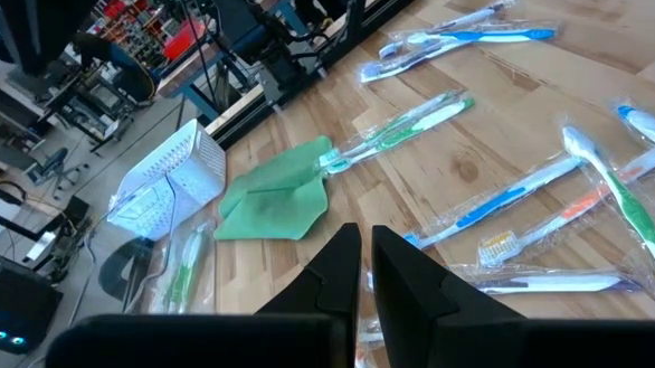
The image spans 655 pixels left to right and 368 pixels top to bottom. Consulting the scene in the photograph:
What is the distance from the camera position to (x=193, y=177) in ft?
1.872

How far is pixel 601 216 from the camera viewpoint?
24.1cm

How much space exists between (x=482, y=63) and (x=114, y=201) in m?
0.621

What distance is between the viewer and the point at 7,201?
386.1 centimetres

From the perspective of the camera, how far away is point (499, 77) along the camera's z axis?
0.389 m

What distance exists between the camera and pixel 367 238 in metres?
0.361

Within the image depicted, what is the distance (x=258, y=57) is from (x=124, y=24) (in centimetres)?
554.0

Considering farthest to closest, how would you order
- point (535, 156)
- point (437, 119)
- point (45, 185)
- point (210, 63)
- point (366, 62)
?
point (45, 185), point (210, 63), point (366, 62), point (437, 119), point (535, 156)

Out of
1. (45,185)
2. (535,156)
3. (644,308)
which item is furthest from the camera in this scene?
(45,185)

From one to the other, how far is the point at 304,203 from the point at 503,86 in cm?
25.6

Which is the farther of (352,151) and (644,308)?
(352,151)

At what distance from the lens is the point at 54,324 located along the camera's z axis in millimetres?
2813

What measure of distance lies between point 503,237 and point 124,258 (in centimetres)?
58.4

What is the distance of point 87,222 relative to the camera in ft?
12.400

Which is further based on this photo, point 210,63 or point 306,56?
point 210,63

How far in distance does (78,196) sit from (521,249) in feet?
17.699

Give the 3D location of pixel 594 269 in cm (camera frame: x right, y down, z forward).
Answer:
(17.1, 5.4, 22.6)

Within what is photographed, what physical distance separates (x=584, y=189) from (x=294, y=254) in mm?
281

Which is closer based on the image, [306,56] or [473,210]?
[473,210]

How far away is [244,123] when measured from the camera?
705 millimetres

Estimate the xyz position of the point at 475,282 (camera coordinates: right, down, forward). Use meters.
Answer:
(0.110, 0.073, 0.265)

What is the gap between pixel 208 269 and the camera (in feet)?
1.626

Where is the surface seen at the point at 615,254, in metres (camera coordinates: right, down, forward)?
(0.183, 0.045, 0.224)
